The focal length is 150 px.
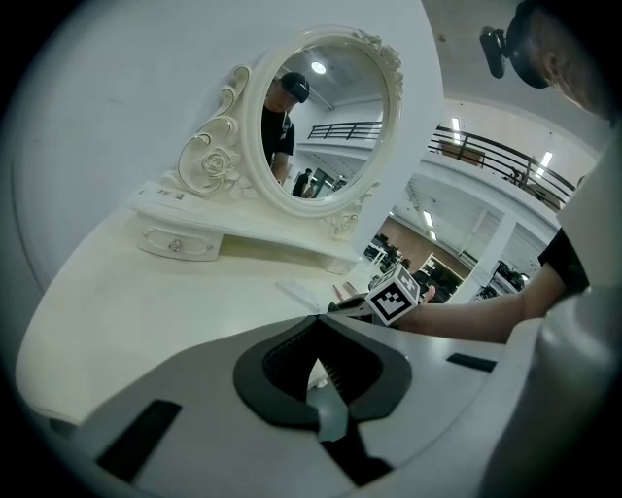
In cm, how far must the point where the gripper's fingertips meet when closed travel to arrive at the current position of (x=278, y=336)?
4.5

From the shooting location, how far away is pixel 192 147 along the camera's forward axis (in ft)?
0.754

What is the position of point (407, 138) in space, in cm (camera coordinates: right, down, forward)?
(44.6, -51.0, 52.3)

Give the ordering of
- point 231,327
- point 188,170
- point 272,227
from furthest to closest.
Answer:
1. point 272,227
2. point 188,170
3. point 231,327

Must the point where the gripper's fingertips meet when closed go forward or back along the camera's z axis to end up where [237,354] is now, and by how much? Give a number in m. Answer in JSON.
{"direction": "back", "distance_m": 0.054}

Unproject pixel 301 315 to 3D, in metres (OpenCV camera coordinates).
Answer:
(-0.024, 0.150, 0.304)

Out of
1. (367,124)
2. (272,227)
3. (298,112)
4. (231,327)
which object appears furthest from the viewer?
(298,112)

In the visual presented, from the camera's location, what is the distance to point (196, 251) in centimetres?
25.4

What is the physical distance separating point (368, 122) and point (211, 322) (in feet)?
18.053

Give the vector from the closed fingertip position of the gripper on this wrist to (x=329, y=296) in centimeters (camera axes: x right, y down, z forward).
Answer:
(4.5, 9.4, 31.9)

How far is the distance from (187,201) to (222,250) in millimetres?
144

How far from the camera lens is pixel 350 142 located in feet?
12.770

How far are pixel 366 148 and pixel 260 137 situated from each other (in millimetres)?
4325

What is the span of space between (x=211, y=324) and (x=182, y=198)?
0.264 m

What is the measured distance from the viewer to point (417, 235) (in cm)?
433.9

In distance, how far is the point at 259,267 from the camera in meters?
0.374

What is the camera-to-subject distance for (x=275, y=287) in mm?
342

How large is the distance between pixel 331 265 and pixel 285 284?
252 millimetres

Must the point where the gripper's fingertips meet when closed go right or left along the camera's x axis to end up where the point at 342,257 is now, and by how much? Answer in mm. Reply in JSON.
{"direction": "right", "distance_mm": 103}

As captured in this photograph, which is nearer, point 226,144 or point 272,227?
point 226,144

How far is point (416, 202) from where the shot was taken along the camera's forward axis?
12.005 feet

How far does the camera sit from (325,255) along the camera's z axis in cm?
58.3

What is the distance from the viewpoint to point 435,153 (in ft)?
6.160

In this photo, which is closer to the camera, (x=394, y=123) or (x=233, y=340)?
(x=233, y=340)

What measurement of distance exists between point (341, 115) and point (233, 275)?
248.88 inches

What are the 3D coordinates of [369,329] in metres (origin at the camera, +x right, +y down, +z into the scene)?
(0.037, 0.053, 0.084)

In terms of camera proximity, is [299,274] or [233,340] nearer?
[233,340]
